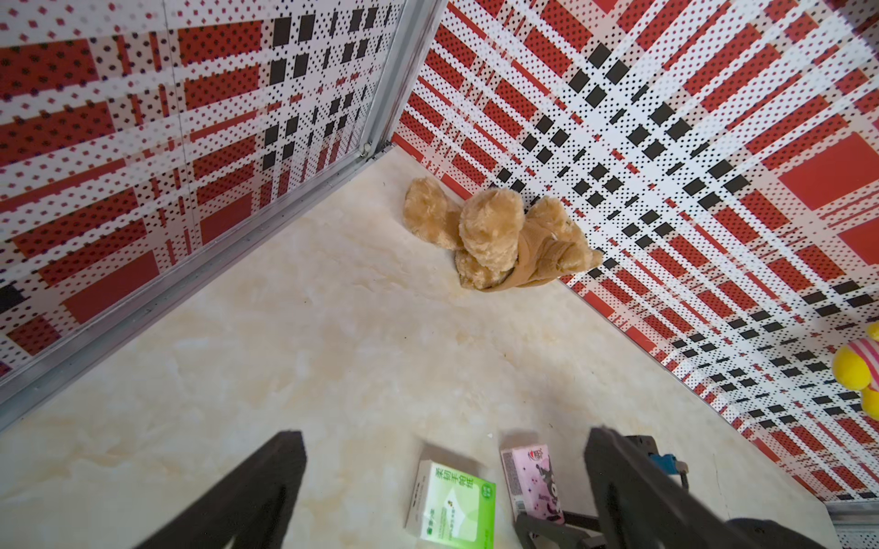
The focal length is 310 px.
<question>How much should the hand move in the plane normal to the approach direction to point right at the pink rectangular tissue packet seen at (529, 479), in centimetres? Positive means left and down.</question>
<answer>(-9.0, 23.7)</answer>
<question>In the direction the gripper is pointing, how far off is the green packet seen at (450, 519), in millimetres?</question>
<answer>83</answer>
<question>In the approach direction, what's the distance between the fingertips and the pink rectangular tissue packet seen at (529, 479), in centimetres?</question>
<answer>13.1</answer>
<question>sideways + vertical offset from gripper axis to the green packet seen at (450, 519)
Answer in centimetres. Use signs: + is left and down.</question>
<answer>(-0.6, 21.1)</answer>
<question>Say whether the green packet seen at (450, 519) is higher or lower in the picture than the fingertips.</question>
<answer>lower</answer>
